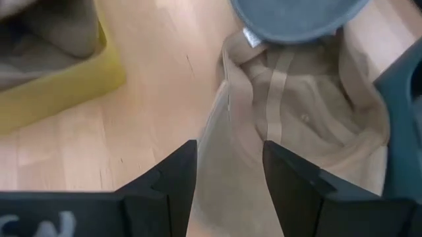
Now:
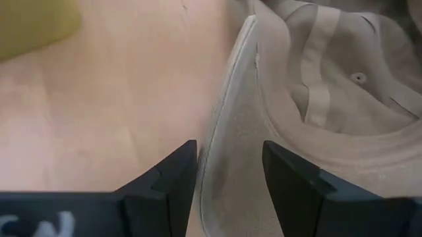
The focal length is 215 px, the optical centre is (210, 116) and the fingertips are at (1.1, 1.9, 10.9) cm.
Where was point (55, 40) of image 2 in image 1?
[108, 91]
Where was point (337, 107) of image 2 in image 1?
[287, 137]
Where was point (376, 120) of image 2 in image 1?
[313, 146]
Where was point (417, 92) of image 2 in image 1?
[345, 127]
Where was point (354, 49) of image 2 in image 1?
[298, 100]
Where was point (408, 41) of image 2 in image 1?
[340, 93]
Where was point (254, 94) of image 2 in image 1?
[227, 128]
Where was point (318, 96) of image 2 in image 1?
[273, 129]
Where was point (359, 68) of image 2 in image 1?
[303, 113]
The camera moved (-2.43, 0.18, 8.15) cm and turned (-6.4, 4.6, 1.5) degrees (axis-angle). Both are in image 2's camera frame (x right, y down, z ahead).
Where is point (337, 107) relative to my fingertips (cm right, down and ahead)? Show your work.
In image 1: (287, 137)
Lens distortion: small
With the camera's turn undone = (287, 137) rotated by (6.4, -4.6, -1.5) degrees = (268, 111)
Shift in x = 268 - 337 = -69 px
Pixels from centre = 268 - 210 = 58 px
Depth = (focal length * move right - pixels from centre * move ahead) / shift = (215 * (-2.43) - 58 * 8.15) / (-69) = (-522.45 - 472.7) / (-69) = -995.15 / (-69) = 14.4 cm
Right of the camera: about 8.7 cm
Down from the camera: about -0.6 cm
From the fingertips = (right, down, depth) - fingertips = (8.7, -0.6, 14.4) - (1.1, 1.9, 10.9) = (7.6, -2.5, 3.5) cm
If I closed now, would that point be between the fingertips? no
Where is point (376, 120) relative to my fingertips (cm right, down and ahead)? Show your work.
In image 1: (313, 146)
Lens distortion: small
With the camera's turn undone = (313, 146) rotated by (6.4, -4.6, -1.5) degrees = (292, 119)
Shift in x = 292 - 376 = -84 px
Pixels from centre = 292 - 210 = 82 px
Depth = (focal length * move right - pixels from centre * move ahead) / shift = (215 * (-2.43) - 82 * 8.15) / (-84) = (-522.45 - 668.3) / (-84) = -1190.75 / (-84) = 14.2 cm
Right of the camera: about 11.1 cm
Down from the camera: about 0.2 cm
From the fingertips = (right, down, depth) - fingertips = (11.1, 0.2, 14.2) - (1.1, 1.9, 10.9) = (10.0, -1.7, 3.3) cm
If I closed now, would that point be between the fingertips? no
